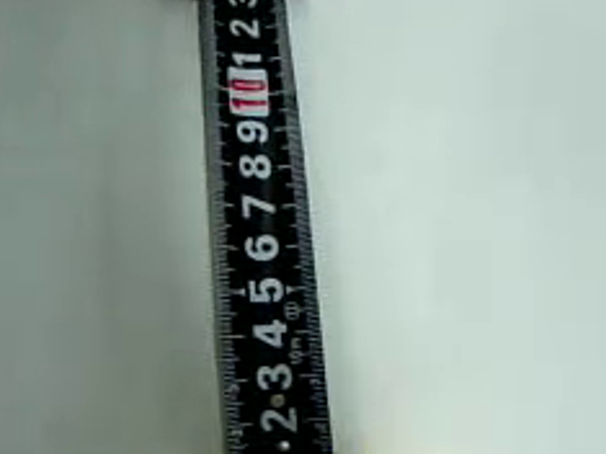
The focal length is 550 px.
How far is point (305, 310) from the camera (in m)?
0.12
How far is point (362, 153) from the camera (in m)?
0.14
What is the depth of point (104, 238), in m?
0.14
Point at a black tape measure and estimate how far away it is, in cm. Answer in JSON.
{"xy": [272, 367], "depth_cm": 11.9}
